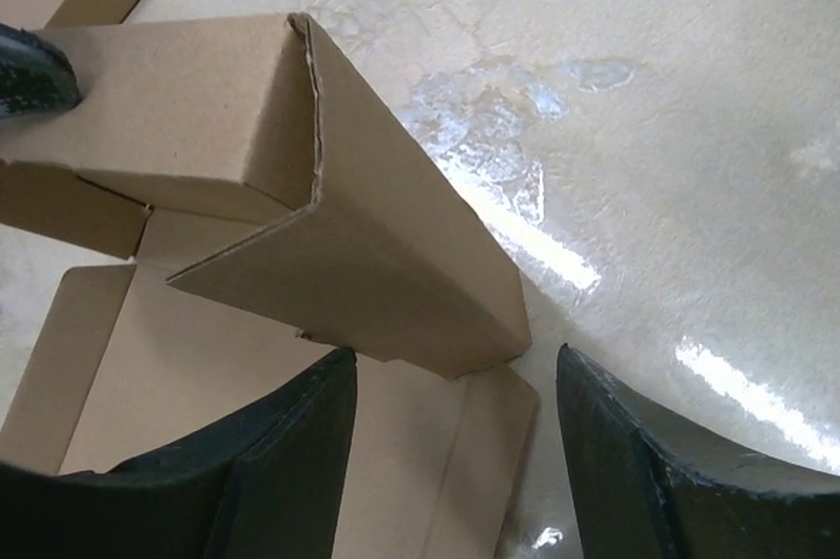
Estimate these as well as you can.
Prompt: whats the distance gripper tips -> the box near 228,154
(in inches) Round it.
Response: 3 inches

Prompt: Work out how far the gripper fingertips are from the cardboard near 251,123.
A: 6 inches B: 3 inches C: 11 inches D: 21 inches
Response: B

